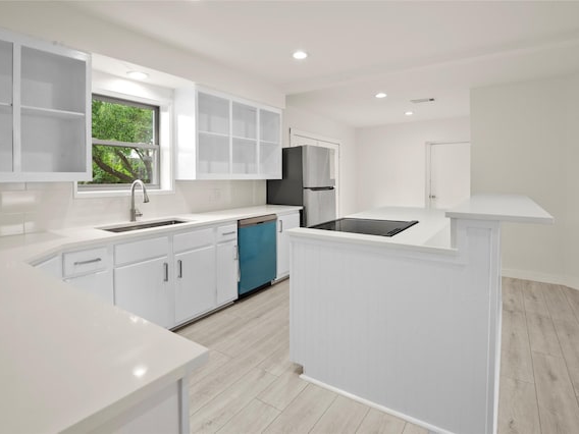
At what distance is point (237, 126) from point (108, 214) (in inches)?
68.4

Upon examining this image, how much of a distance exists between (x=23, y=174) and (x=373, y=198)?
6.15 meters

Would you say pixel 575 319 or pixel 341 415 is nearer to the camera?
pixel 341 415

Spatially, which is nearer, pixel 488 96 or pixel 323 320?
pixel 323 320

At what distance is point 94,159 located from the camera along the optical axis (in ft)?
9.75

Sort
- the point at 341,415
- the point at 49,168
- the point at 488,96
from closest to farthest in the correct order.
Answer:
the point at 341,415 < the point at 49,168 < the point at 488,96

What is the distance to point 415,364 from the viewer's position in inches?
69.2

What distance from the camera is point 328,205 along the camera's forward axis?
480 centimetres

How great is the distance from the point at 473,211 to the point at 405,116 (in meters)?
5.10

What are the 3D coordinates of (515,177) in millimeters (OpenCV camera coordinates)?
(2769, -482, 4237)

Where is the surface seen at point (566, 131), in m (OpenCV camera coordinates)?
(3.16, -0.97, 3.94)

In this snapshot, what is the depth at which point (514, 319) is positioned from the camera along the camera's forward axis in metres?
3.09

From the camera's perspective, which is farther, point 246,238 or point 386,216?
point 246,238

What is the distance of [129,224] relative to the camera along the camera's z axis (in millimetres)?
2967

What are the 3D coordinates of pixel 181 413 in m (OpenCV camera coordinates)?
(-0.21, 0.39, 0.68)

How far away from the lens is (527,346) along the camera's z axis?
8.48 ft

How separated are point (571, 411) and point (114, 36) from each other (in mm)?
3794

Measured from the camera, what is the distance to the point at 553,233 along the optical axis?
13.4ft

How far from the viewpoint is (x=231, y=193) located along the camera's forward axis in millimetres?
4172

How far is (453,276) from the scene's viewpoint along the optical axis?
1613 mm

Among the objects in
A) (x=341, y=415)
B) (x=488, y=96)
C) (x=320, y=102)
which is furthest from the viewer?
(x=320, y=102)

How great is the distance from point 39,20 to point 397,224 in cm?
268

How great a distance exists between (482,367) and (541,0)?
2.41 metres
